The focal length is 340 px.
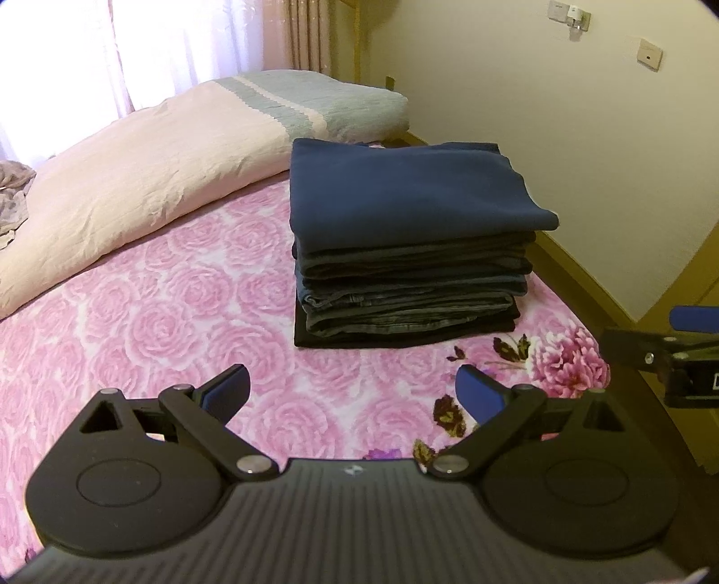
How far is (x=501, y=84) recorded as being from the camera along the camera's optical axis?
1230 mm

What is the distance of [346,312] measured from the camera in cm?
47.0

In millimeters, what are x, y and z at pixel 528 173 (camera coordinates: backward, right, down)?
(-1351, 763, -569)

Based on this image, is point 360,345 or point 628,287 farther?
point 628,287

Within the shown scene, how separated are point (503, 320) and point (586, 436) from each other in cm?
49.0

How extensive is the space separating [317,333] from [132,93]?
2.055 meters

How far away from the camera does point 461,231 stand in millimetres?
382

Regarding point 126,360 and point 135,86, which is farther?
point 135,86

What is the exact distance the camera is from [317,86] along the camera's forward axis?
90.8 centimetres

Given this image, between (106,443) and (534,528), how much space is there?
0.090m

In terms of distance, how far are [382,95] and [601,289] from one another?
3.900 feet

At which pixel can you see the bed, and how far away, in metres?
(157, 324), 0.561 metres

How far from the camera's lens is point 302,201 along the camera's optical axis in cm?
38.4

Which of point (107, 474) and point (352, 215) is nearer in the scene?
point (107, 474)

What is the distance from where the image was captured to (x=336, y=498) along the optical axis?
0.182 feet

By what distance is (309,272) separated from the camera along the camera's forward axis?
413 millimetres

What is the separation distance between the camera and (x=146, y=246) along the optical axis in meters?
0.687

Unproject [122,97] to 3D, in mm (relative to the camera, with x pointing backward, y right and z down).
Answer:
(-1432, -1389, -1200)
